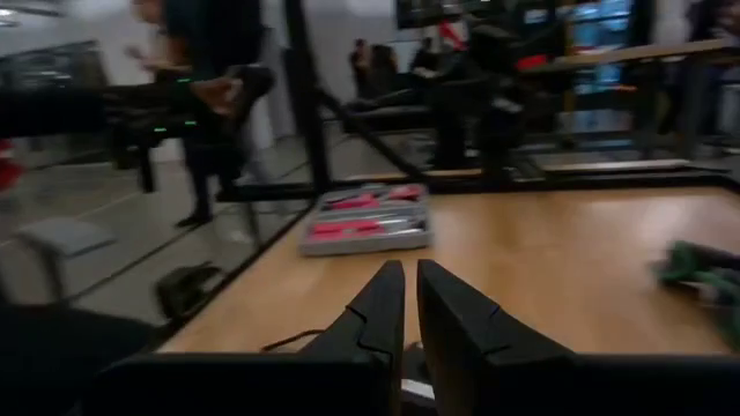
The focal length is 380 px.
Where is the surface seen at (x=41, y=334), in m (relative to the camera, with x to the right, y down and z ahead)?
(-0.615, 0.229, 0.687)

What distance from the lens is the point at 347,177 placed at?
2.818ft

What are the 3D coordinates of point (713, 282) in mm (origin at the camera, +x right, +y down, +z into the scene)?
(300, 63, 328)

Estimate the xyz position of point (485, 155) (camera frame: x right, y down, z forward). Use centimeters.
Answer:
(21.3, -10.6, 71.8)

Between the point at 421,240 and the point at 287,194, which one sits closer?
the point at 421,240

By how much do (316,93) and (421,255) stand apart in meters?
0.424

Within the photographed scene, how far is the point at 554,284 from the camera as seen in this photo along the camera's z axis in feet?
1.368

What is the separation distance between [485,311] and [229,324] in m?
0.404

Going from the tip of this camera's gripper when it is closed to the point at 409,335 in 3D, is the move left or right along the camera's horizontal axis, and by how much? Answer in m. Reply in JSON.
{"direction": "right", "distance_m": 0.025}

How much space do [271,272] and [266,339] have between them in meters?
0.145

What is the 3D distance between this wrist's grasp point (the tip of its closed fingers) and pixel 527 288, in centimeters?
35.3

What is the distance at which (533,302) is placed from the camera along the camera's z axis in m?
0.392

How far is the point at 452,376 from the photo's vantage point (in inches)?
2.93

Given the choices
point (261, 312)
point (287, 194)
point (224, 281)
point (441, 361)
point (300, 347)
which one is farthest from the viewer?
point (287, 194)

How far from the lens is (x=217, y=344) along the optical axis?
0.385 metres

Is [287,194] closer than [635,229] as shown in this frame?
No

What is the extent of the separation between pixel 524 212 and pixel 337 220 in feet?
1.008

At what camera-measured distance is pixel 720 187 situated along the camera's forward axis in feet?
2.024

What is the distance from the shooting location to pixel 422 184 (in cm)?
74.7

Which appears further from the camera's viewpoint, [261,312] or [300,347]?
[261,312]

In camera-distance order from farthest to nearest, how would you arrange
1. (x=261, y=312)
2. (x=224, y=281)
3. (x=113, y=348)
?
(x=113, y=348)
(x=224, y=281)
(x=261, y=312)

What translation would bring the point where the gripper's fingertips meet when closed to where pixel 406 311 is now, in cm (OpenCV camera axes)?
(2.4, 8.9, 29.2)

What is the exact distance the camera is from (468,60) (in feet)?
1.735

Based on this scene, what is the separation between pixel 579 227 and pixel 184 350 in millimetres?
531

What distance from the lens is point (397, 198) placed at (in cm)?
69.0

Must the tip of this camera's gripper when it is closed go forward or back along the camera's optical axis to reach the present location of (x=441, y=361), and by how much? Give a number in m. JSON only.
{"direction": "back", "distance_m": 0.027}

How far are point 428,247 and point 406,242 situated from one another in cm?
3.2
